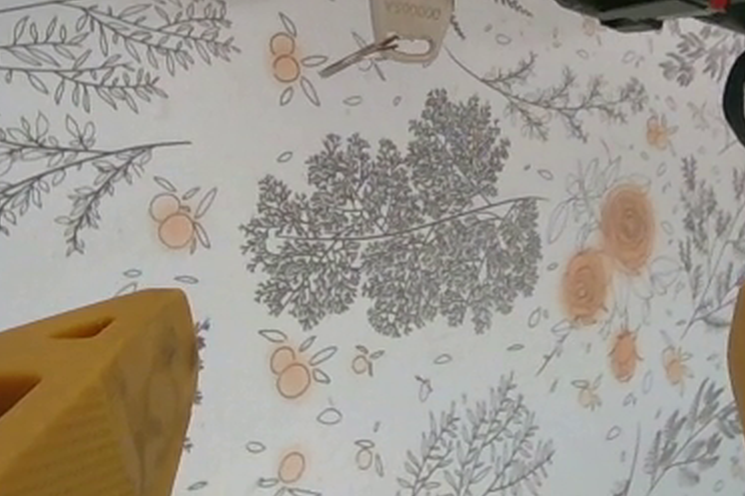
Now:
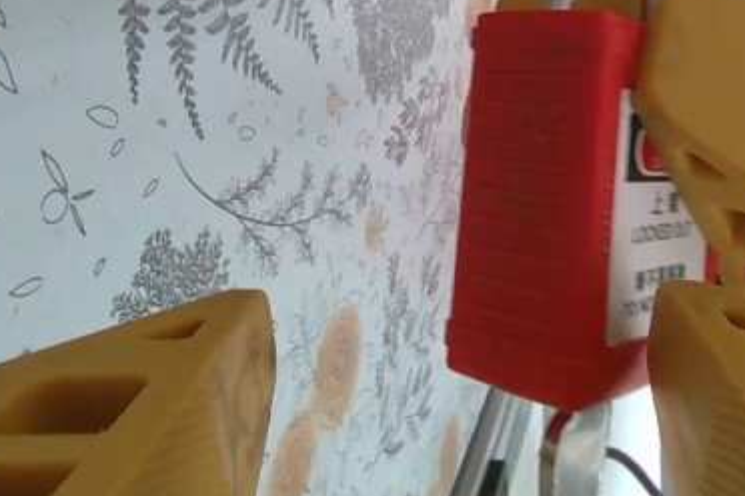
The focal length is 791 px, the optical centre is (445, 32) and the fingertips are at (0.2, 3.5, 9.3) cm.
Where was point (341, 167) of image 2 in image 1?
[607, 75]
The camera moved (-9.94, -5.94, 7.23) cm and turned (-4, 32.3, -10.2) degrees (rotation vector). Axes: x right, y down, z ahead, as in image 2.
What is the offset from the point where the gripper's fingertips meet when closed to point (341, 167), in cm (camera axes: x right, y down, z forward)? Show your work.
In image 1: (607, 75)
Lens distortion: small
With the camera's turn undone = (607, 75) rotated by (4, -32.3, 10.2) degrees = (142, 7)
Shift in x = 142 - 341 = -199 px
Pixels from centre = 142 - 445 = -303 px
Depth = (focal length × move right - pixels from centre × move ahead) / shift = (791 × (-9.94) - (-303) × 7.23) / (-199) = (-7862.54 - (-2190.69)) / (-199) = -5671.85 / (-199) = 28.5 cm
Right of the camera = (x - centre x) × depth / focal length = (341 - 445) × 28.5 / 791 = -3.7 cm
Down from the camera = (y - centre y) × depth / focal length = (167 - 32) × 28.5 / 791 = 4.9 cm
From the fingertips = (right, down, depth) - fingertips = (-3.7, 4.9, 28.5) - (0.2, 3.5, 9.3) = (-3.9, 1.4, 19.2) cm
Between the fingers? no
